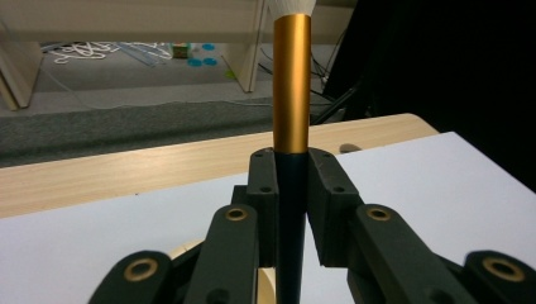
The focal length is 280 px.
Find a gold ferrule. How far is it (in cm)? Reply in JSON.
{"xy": [292, 24], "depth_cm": 8.4}
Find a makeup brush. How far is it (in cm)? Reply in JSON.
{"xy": [296, 85], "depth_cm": 8.5}
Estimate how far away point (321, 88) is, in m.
1.956
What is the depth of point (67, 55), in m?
1.766
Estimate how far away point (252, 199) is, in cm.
7.0
